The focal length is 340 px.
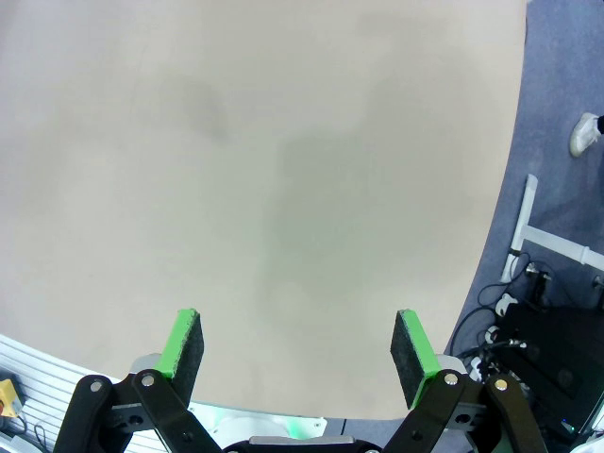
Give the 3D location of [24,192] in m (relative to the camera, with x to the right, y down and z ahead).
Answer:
(-0.293, -0.042, 0.269)

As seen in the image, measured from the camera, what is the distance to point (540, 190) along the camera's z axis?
1339mm

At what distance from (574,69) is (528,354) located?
1.459 metres

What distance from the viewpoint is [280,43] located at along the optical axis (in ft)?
0.904

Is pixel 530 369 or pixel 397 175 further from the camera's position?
pixel 530 369

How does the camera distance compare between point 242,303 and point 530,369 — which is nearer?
point 242,303

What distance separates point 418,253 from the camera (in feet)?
1.106

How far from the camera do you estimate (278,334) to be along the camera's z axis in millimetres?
337

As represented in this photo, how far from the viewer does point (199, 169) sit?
11.50 inches

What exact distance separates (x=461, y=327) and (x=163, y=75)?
1580 millimetres

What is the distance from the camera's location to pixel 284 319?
0.334m

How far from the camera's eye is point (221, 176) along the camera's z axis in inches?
11.65

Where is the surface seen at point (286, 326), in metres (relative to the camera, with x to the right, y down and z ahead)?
(-0.017, 0.094, 0.336)

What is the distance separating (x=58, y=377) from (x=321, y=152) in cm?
58.2

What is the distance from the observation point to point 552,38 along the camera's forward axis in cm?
117.9

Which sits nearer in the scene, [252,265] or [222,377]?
[252,265]

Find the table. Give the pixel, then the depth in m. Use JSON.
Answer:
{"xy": [283, 142], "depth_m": 0.296}

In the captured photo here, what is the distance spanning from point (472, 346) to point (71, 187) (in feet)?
5.633
